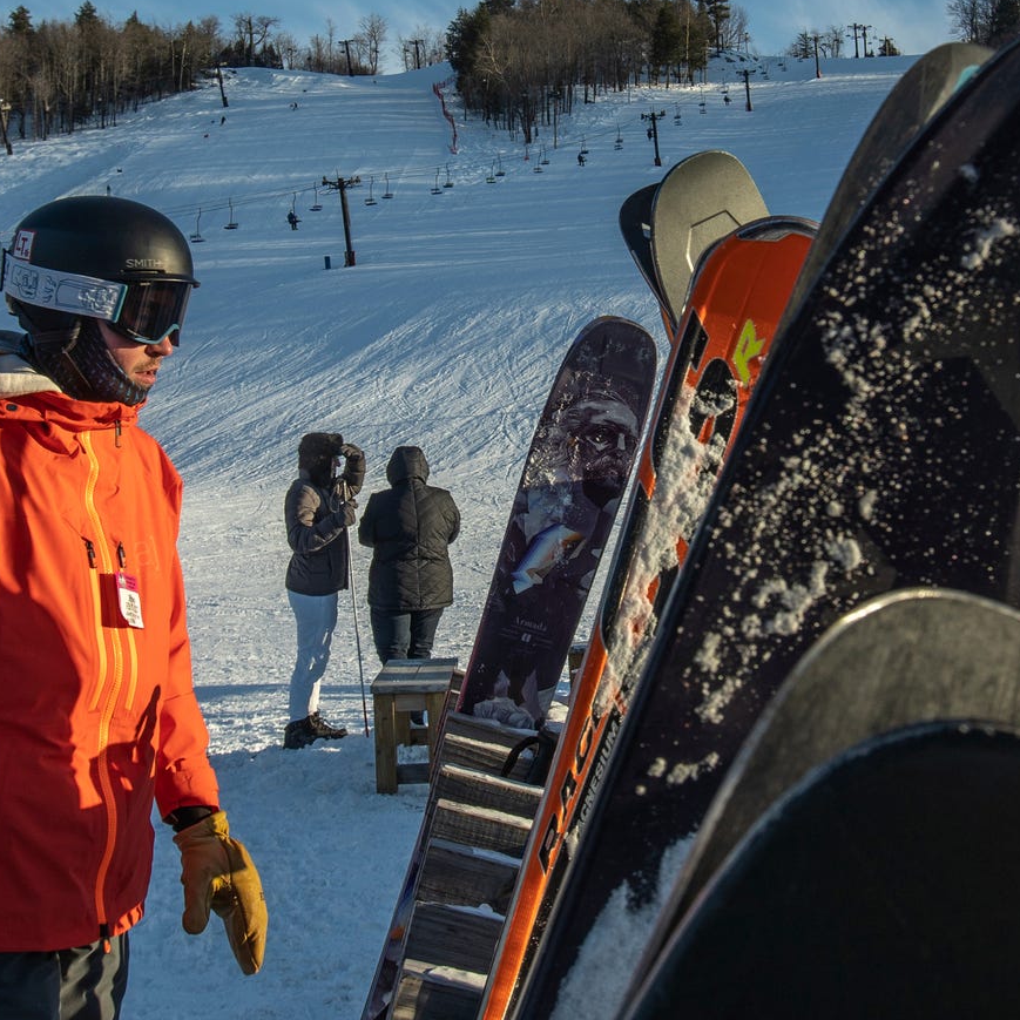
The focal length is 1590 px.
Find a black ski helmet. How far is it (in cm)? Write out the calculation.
Pixel: (95, 288)
Endpoints: (69, 394), (117, 195)
Span in the image = √((117 − 69)² + (394 − 195)²) = 205 px
Physical span ≈ 24.1 cm
Distance from the camera = focal length × physical span ÷ span in the image = 1590 × 24.1 ÷ 205 = 186.9 cm
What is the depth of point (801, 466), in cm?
99.1
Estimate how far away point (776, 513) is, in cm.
99.1
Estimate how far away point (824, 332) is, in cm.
100.5
